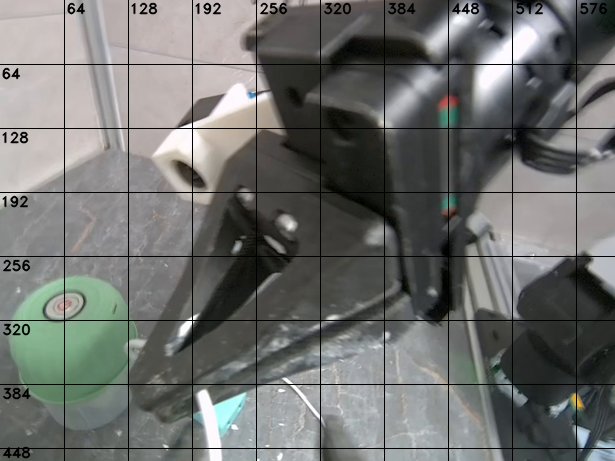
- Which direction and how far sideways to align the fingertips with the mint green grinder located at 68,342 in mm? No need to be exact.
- 136 mm left
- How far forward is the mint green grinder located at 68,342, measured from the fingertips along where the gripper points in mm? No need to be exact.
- around 118 mm
